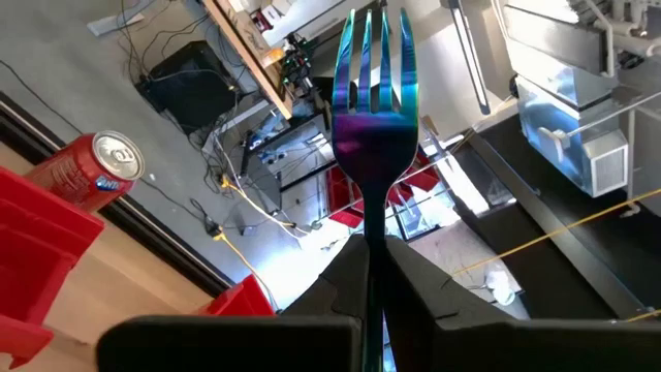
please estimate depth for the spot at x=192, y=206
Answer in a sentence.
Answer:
The spot at x=192, y=206 sits about 2.12 m away.
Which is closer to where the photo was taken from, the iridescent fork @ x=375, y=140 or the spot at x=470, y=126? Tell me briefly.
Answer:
Should be the iridescent fork @ x=375, y=140.
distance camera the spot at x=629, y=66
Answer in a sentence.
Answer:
It's about 2.60 m away.
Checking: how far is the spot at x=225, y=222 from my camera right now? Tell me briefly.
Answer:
Estimated at 2.36 m.
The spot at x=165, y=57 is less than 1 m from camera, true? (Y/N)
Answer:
N.
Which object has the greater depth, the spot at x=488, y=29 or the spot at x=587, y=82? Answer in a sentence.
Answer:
The spot at x=488, y=29 is farther.
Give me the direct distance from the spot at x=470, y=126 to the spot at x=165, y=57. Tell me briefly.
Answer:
Around 3.29 m, point to point.
